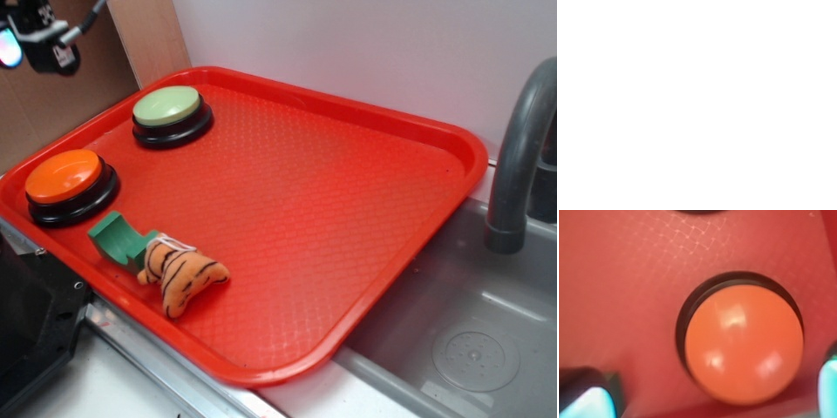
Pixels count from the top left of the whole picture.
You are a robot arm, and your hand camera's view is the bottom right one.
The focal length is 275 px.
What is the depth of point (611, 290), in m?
0.195
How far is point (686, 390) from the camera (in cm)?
19.6
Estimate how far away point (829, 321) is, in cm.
19.8
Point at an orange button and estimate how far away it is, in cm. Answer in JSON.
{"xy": [742, 343], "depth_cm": 16.1}
